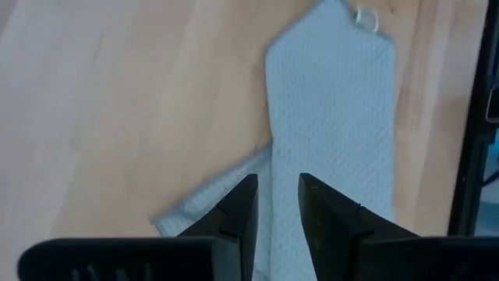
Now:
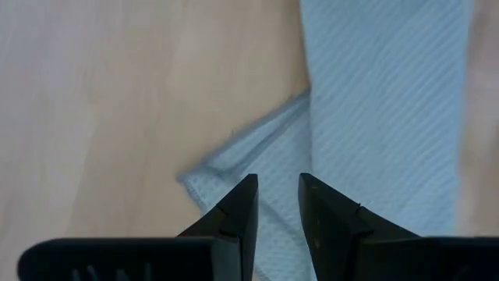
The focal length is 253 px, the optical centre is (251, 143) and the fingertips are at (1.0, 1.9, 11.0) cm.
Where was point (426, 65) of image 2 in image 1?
[365, 125]
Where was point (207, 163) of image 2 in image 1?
[179, 207]
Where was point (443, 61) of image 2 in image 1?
[378, 122]
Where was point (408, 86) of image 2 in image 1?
[351, 142]
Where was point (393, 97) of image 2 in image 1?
[339, 151]
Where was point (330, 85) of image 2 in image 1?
[288, 141]
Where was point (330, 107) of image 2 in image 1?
[289, 159]
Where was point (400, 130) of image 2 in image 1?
[345, 180]
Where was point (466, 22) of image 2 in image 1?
[394, 91]
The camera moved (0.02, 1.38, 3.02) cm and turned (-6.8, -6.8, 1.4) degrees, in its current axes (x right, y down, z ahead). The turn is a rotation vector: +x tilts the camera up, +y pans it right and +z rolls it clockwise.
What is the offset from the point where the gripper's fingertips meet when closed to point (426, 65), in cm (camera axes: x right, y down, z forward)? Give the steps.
Match in image 1: (365, 125)
Lens distortion: small
Corrected for the turn = (365, 125) rotated by (6.8, 6.8, -1.4) degrees = (405, 89)
Disparity in y = 89 - 65 = 24 px
Pixels from centre = 89 - 143 = -54 px
Depth = (focal length * move down - pixels from centre * move ahead) / disparity = (253 * 1.38 - (-54) * 3.02) / 24 = (349.14 - (-163.08)) / 24 = 512.22 / 24 = 21.3 cm
Right of the camera ≈ 14.9 cm
Down from the camera ≈ -6.6 cm
From the fingertips = (right, down, depth) - fingertips = (14.9, -6.6, 21.3) - (1.0, 1.9, 11.0) = (13.9, -8.5, 10.3) cm
Between the fingers? no
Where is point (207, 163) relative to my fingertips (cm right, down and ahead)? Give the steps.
Match in image 1: (179, 207)
Lens distortion: small
Corrected for the turn = (179, 207) rotated by (6.8, 6.8, -1.4) degrees = (213, 176)
Disparity in y = 176 - 163 = 13 px
Pixels from centre = 176 - 143 = 33 px
Depth = (focal length * move down - pixels from centre * move ahead) / disparity = (253 * 1.38 - 33 * 3.02) / 13 = (349.14 - 99.66) / 13 = 249.48 / 13 = 19.2 cm
Right of the camera = (x - centre x) * depth / focal length = (207 - 251) * 19.2 / 253 = -3.3 cm
Down from the camera = (y - centre y) * depth / focal length = (163 - 143) * 19.2 / 253 = 1.5 cm
From the fingertips = (right, down, depth) - fingertips = (-3.3, 1.5, 19.2) - (1.0, 1.9, 11.0) = (-4.3, -0.4, 8.2) cm
Between the fingers? no
